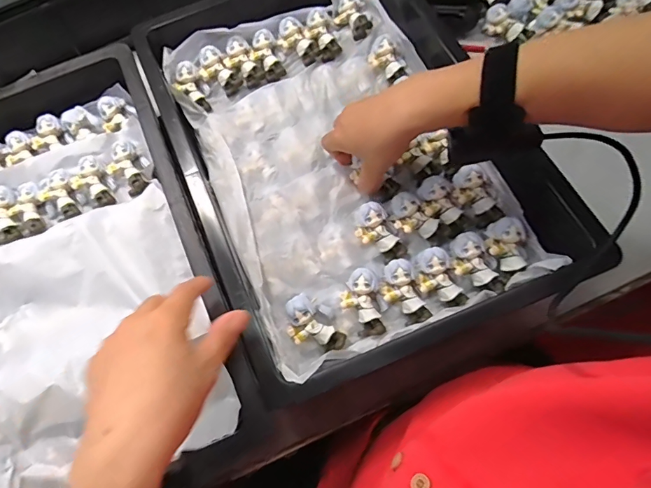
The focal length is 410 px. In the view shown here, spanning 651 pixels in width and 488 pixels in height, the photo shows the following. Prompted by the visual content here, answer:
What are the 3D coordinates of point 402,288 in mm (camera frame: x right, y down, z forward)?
(69, 42, 399)

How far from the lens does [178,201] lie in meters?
0.376

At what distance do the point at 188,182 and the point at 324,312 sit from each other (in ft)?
0.593

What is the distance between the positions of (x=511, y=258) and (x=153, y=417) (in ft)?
1.124

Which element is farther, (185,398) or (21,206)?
(21,206)

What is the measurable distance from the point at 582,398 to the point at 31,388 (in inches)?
15.53

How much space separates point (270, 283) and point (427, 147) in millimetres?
221

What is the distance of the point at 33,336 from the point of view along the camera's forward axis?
1.191 ft

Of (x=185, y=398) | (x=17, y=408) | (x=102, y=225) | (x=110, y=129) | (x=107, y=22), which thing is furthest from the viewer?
(x=107, y=22)

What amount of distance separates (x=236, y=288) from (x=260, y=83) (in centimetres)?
28.3

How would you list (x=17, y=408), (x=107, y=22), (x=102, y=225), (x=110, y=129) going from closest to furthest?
(x=17, y=408)
(x=102, y=225)
(x=110, y=129)
(x=107, y=22)

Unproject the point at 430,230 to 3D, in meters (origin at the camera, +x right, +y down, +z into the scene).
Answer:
(0.100, -0.012, 0.427)

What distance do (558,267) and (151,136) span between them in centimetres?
39.3

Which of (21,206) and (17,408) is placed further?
(21,206)

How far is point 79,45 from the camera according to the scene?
0.504 metres

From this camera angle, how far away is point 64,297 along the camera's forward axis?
378 millimetres

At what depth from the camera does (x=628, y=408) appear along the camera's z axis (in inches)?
7.60

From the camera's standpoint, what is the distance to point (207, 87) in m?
0.498

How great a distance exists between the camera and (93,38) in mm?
514

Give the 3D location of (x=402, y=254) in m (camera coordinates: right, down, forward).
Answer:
(0.072, 0.011, 0.418)

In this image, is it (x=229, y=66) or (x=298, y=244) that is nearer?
(x=298, y=244)

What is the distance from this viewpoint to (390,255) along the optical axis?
0.434 metres

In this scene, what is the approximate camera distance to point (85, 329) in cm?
35.8
